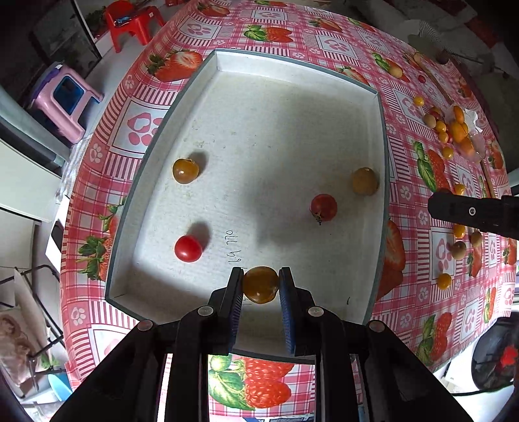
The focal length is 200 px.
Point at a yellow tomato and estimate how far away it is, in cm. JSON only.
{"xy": [260, 284], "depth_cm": 11.3}
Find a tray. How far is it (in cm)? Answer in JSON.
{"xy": [375, 99], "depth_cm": 18.2}
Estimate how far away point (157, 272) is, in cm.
15.4
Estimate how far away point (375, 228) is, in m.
0.158
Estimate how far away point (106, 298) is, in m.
0.116
